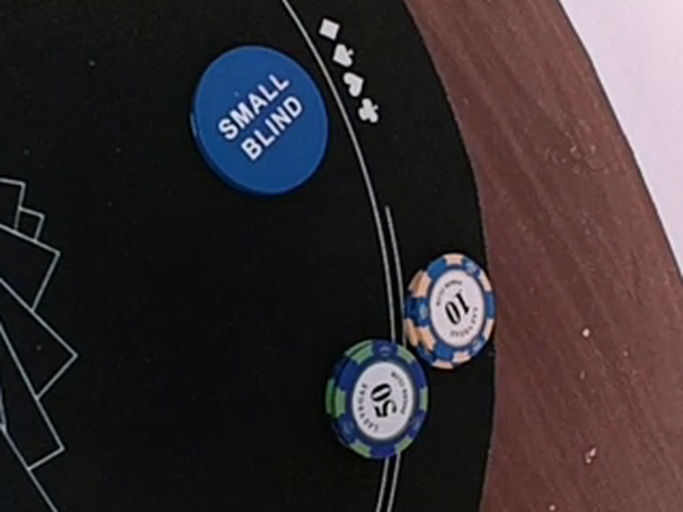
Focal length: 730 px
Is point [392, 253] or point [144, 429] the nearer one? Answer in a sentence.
Point [144, 429] is closest.
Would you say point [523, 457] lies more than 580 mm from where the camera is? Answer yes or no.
no
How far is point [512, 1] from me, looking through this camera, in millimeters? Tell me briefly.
319 mm from the camera.
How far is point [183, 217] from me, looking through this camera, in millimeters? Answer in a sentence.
I'd say 213 mm.
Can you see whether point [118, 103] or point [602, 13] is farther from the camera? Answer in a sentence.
Point [602, 13] is further.
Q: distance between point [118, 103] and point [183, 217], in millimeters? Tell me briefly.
Around 39 mm.
